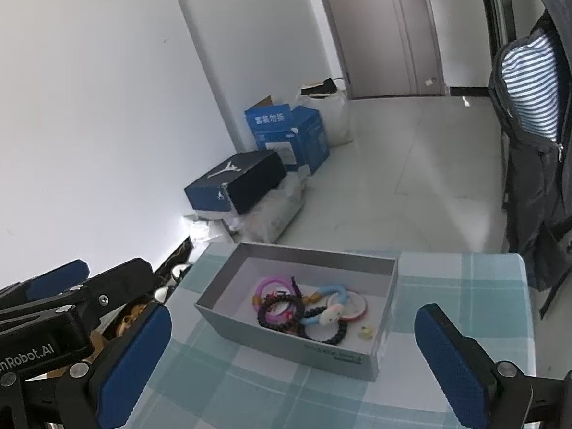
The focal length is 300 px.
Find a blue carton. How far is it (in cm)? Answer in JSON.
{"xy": [295, 134], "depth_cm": 133.5}
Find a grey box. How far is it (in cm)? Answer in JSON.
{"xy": [223, 303], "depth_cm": 31.6}
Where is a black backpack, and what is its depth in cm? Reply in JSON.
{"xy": [546, 188], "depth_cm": 29.6}
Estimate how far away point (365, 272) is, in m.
0.283
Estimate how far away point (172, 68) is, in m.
1.024
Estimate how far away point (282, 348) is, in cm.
25.0
